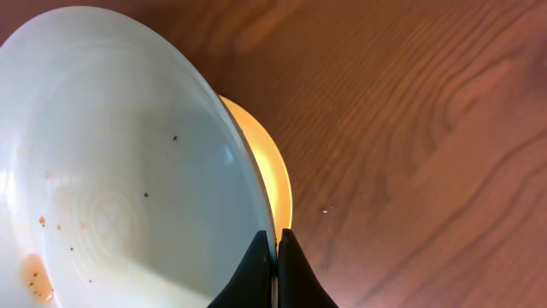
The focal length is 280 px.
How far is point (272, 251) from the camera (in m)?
0.088
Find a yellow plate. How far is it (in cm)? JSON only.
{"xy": [262, 145], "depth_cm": 21.4}
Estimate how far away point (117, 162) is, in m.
0.148
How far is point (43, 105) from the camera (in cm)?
15.4
